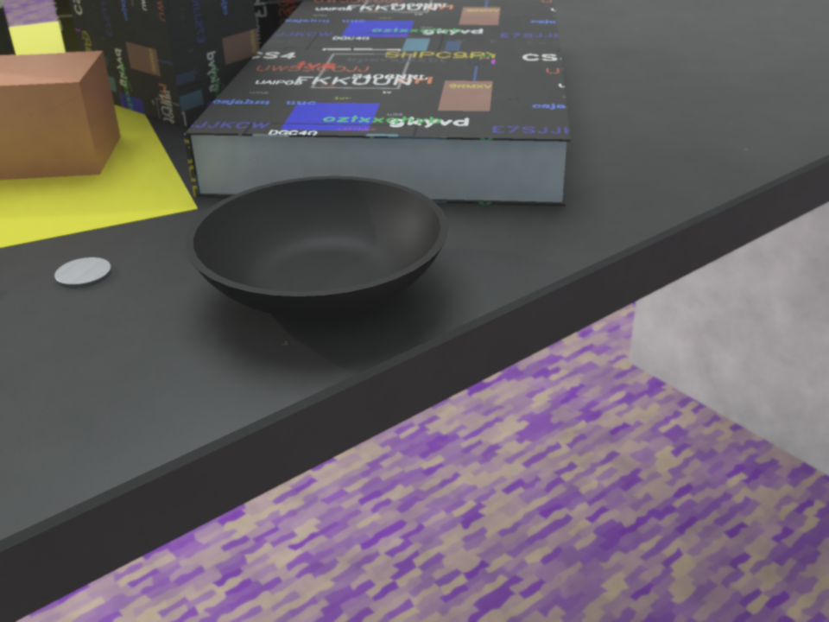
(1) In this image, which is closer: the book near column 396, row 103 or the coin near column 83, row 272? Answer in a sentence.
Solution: Depth-wise, of the book near column 396, row 103 and the coin near column 83, row 272, the nearer is the coin.
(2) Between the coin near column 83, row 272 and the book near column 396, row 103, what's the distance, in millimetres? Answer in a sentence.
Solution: Between the coin near column 83, row 272 and the book near column 396, row 103, the distance is 165 millimetres.
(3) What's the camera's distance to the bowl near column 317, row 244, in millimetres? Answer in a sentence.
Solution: The distance between the lens and the bowl near column 317, row 244 is 357 millimetres.
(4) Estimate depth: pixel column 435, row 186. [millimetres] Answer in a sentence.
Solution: Measured from the camera, pixel column 435, row 186 is 396 millimetres away.
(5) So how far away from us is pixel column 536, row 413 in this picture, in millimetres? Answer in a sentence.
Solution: From the lens, pixel column 536, row 413 is about 1365 millimetres away.
